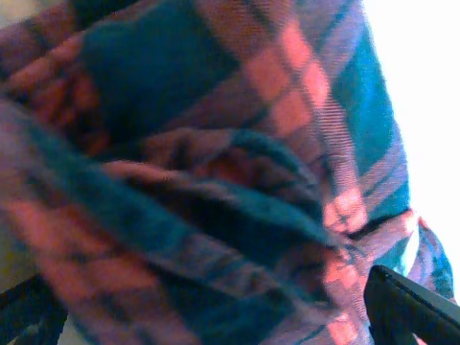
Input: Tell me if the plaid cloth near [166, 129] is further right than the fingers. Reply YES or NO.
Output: NO
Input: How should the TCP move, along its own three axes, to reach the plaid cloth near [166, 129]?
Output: 1.2 cm to the left; 4.4 cm up; 1.6 cm forward
